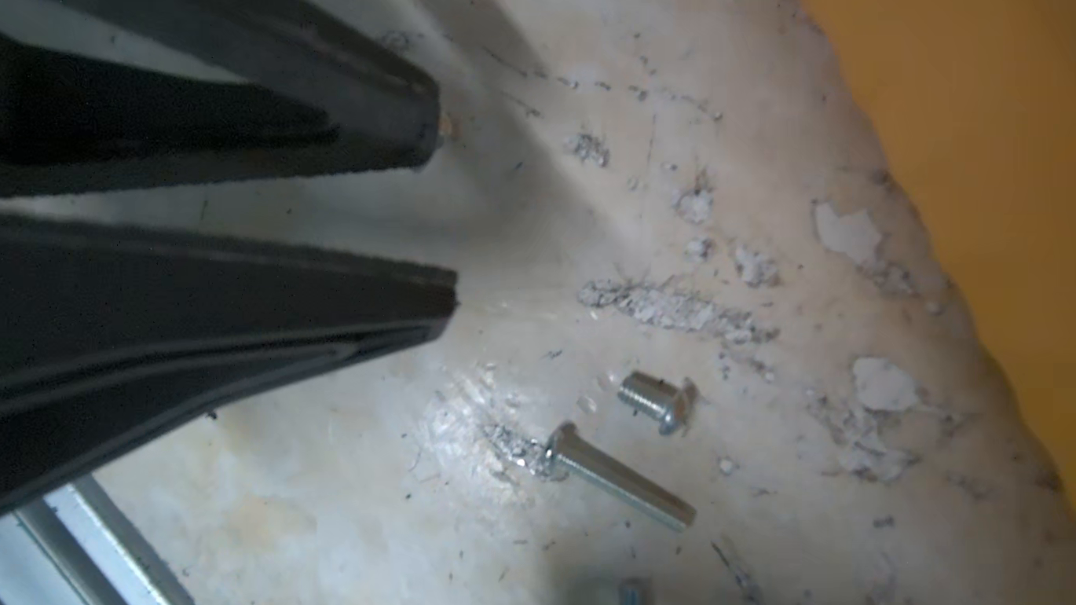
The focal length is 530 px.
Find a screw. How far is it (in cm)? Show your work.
Pixel: (569, 452)
Opposite edges: (551, 437), (682, 529)
Size in pixels = √((682 - 551)² + (529 - 437)²) = 160 px
Physical size ≈ 3.2 cm
Depth = focal length · physical size / size in pixels = 530 · 3.2 / 160 = 10.6 cm
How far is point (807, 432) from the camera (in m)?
0.10
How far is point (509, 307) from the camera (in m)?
0.11
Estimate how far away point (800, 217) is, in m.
0.10
